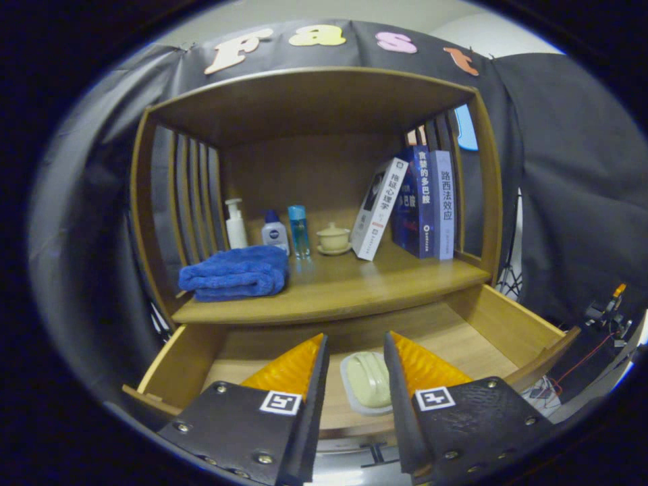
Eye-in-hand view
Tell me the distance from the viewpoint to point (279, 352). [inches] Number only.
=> 12.9
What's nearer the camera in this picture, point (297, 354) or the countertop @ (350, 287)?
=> point (297, 354)
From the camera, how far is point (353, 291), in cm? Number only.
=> 31.1
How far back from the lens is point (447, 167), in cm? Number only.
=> 35.4
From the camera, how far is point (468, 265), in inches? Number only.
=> 13.3
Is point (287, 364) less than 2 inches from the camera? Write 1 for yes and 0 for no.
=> 0
